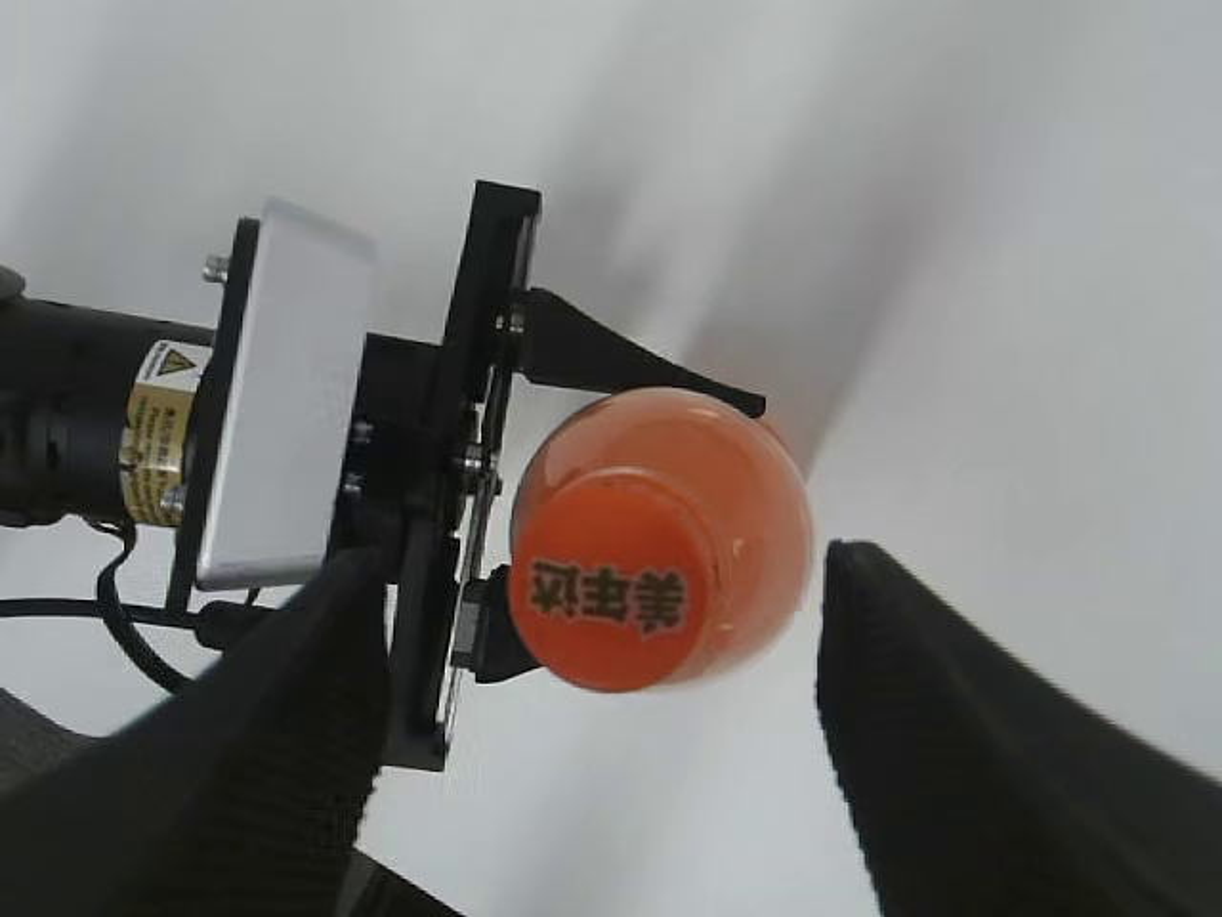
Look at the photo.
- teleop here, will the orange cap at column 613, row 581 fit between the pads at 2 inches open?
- yep
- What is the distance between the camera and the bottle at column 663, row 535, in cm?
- 12.8 centimeters
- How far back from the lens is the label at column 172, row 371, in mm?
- 236 millimeters
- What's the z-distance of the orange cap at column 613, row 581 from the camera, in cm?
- 12.7 centimeters
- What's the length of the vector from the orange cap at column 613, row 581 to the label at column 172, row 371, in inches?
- 6.3 inches
